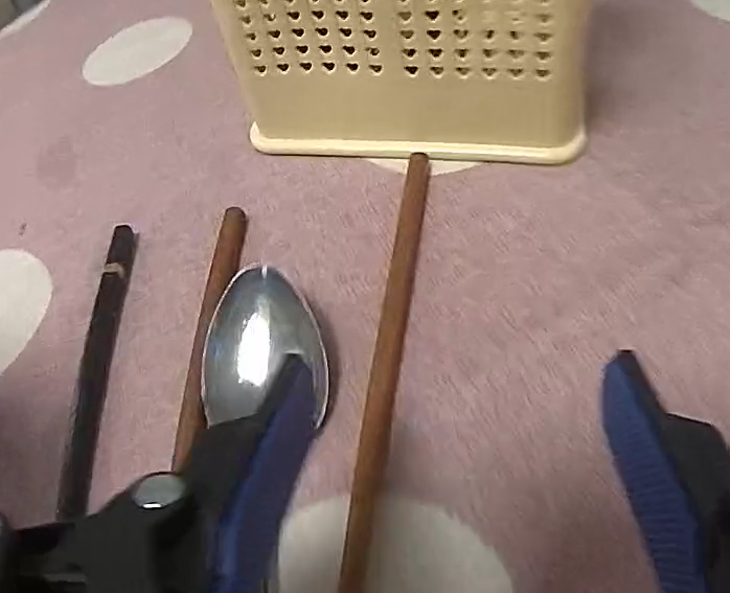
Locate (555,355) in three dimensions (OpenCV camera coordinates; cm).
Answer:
(5.4, 1.8, 17.8)

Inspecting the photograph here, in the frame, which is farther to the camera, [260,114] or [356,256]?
[260,114]

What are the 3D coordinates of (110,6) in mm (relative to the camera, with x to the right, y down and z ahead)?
(-184, -191, 389)

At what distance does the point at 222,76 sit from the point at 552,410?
227 mm

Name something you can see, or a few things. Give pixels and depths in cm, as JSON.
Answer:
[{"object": "metal spoon", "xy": [260, 340], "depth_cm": 17.4}, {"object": "black chopstick", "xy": [99, 361], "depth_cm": 20.1}, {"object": "longer brown chopstick", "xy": [374, 416], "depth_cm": 17.2}]

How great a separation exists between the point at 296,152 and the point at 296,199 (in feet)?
0.08

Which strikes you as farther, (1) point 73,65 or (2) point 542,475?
(1) point 73,65

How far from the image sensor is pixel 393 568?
0.489 ft

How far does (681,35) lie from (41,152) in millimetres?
325

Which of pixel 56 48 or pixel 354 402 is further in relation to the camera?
pixel 56 48

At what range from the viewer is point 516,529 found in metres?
0.15

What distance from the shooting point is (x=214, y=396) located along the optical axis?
177 mm

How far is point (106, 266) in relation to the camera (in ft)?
0.73

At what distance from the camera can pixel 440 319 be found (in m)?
0.19

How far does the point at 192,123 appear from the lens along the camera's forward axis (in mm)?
279

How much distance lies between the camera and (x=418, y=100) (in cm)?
22.0

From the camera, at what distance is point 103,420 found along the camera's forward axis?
0.620 ft

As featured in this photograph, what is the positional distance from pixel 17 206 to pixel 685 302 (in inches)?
10.84
